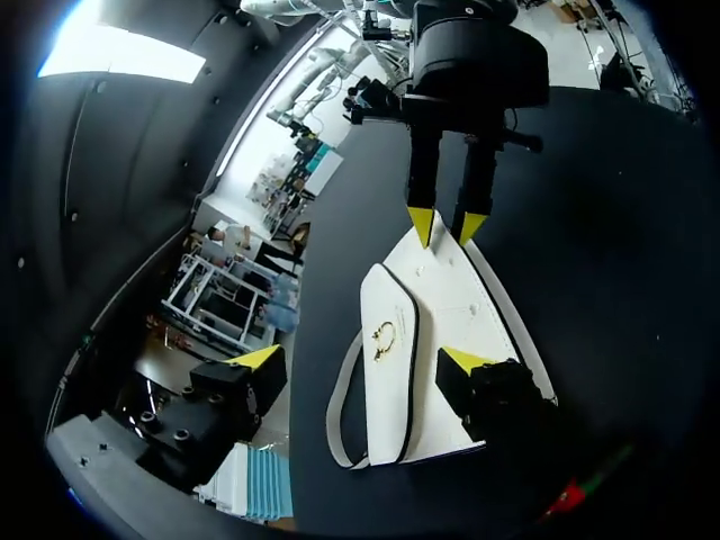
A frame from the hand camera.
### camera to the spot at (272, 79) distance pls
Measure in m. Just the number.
4.127

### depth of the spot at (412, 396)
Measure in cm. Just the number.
14.0

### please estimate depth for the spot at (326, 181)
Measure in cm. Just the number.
150.4

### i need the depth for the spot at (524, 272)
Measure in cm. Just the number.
16.4

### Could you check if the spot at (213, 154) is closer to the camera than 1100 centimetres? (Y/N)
Y

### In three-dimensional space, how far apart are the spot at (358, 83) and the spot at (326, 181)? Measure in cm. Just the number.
369.4

